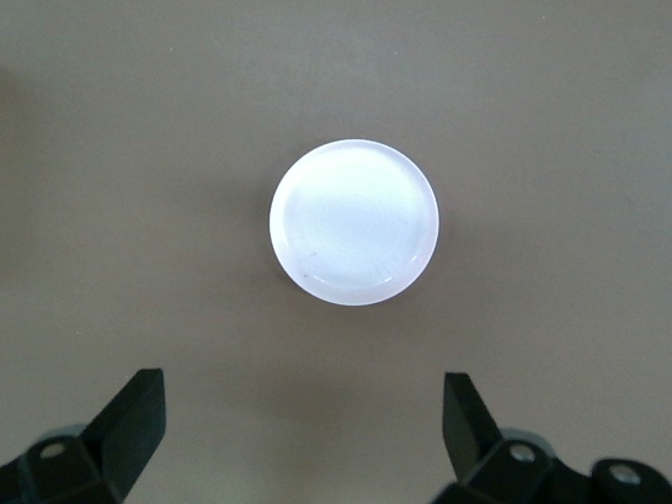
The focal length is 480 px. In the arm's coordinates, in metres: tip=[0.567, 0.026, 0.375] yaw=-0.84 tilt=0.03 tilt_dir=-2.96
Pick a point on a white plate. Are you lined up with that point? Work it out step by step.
White plate: pixel (355, 211)
Spot straight below the gripper: (332, 215)
Gap right in the image ≈ 0.025 m
Gap up in the image ≈ 0.004 m
Image right, in the arm's axes = (cos(yaw), sin(yaw)) = (cos(-0.84), sin(-0.84)) = (0.667, -0.745)
Image up, in the arm's axes = (-sin(yaw), cos(yaw)) = (0.745, 0.667)
Move = gap right × image right + gap up × image up = 0.025 × (0.667, -0.745) + 0.004 × (0.745, 0.667) = (0.020, -0.016) m
Goal = tip + move = (0.567, 0.026) + (0.020, -0.016) = (0.587, 0.010) m
Distance to move = √(0.020² + (-0.016)²) = 0.026 m
Lined up (within 0.02 m)? 0.026 ≥ 0.02, so no
